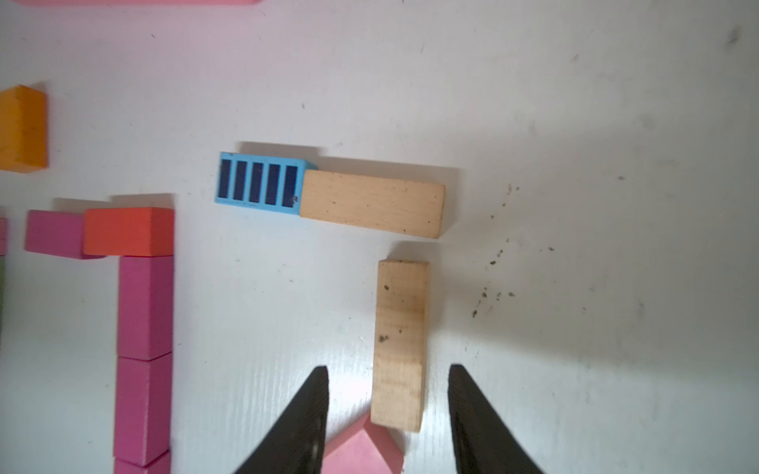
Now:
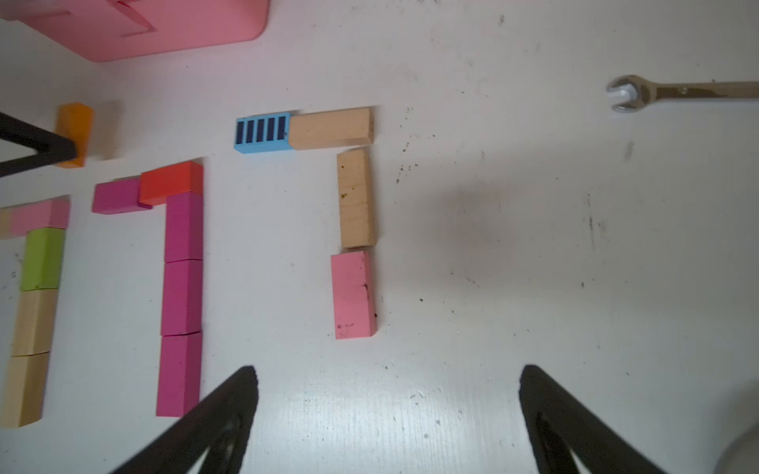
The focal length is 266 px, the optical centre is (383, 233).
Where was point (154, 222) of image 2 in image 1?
[109, 278]
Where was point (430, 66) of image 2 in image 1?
[564, 108]
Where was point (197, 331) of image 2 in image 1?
[163, 453]
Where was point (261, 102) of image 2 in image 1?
[261, 119]
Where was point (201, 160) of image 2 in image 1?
[170, 199]
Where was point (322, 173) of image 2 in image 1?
[350, 267]
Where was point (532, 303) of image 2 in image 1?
out of view
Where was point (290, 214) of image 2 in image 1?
[296, 321]
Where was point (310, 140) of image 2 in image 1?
[336, 218]
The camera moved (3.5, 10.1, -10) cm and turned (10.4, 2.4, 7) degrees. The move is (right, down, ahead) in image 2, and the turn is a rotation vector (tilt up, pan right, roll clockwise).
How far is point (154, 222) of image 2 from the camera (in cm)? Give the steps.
Same point in image 1: (109, 278)
Lens distortion: small
With the camera's turn undone = (109, 278) rotated by (-10.4, -2.4, -7) degrees = (78, 372)
Disparity in y = 372 - 222 = 150 px
Pixels from centre = 372 - 233 = 139 px
Depth = (focal length * move down - pixels from centre * move ahead) / disparity = (266 * 10.1 - 139 * (-10)) / 150 = (2686.6 - (-1390)) / 150 = 4076.6 / 150 = 27.2 cm
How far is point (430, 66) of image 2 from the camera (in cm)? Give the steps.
Same point in image 1: (564, 108)
Lens distortion: small, but non-square pixels can throw off triangulation
Estimated depth ≈ 24.5 cm
